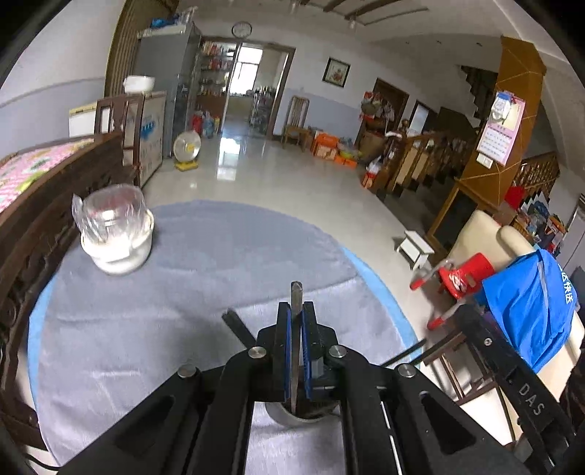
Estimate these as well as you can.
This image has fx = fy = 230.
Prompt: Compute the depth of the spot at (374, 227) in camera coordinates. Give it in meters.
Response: The camera is 2.267 meters from the spot at (374, 227).

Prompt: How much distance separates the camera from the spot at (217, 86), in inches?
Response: Around 126.7 inches.

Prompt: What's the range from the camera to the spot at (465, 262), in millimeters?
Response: I'd say 1378 millimeters.

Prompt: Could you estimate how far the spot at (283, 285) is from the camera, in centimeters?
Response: Close to 49.2 centimeters.

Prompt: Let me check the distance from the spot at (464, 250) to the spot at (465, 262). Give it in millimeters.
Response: It comes to 113 millimeters.

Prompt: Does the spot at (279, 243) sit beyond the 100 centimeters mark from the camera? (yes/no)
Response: No.

